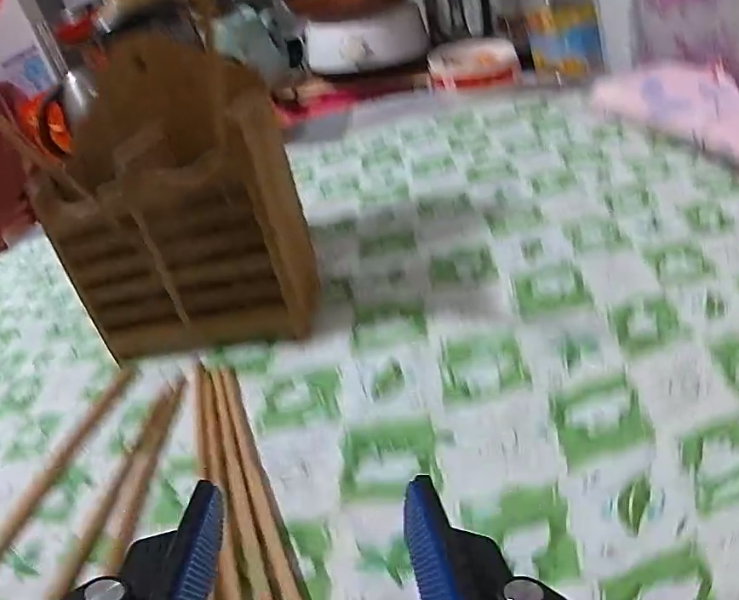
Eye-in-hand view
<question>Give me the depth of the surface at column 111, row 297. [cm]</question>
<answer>Roughly 30.0 cm.</answer>
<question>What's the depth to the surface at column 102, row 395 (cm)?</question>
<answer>About 30.4 cm from the camera.</answer>
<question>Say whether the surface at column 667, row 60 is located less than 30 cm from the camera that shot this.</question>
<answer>No.</answer>
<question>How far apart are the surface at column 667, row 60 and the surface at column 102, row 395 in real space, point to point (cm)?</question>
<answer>It comes to 70.1 cm.</answer>
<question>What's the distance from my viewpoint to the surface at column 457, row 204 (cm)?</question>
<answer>It's 40.6 cm away.</answer>
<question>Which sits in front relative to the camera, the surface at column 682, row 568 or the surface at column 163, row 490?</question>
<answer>The surface at column 682, row 568 is in front.</answer>
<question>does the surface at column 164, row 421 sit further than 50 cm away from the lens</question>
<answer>No.</answer>
